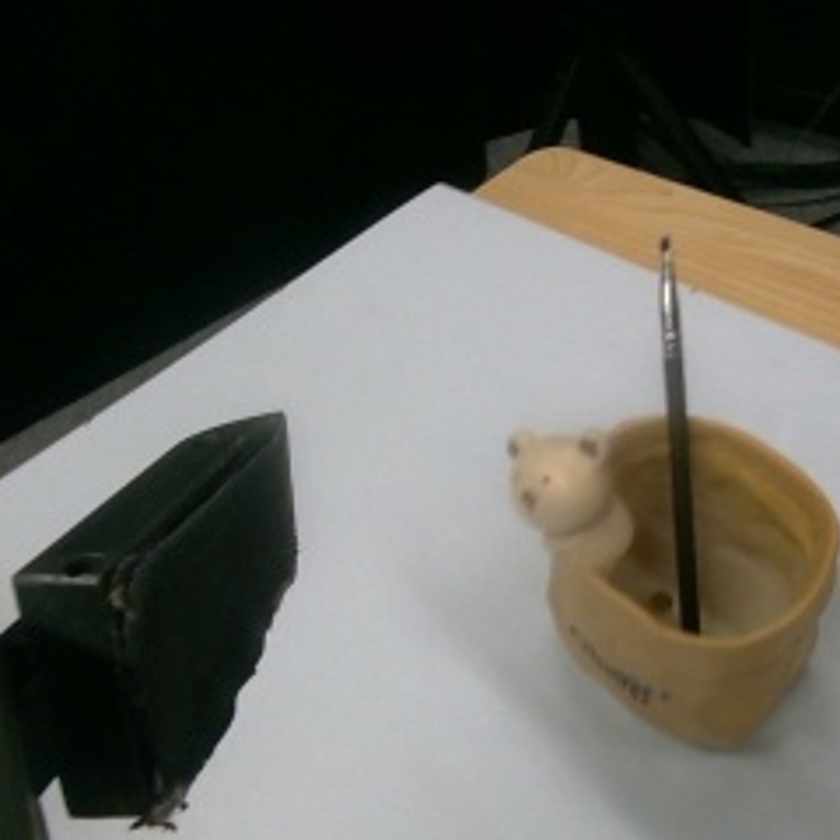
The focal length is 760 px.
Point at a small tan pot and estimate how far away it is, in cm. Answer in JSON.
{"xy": [701, 684], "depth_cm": 19.5}
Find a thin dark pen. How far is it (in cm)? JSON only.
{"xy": [677, 411], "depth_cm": 22.2}
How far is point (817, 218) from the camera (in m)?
1.395
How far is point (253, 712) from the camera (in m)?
0.268
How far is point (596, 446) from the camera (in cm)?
19.0
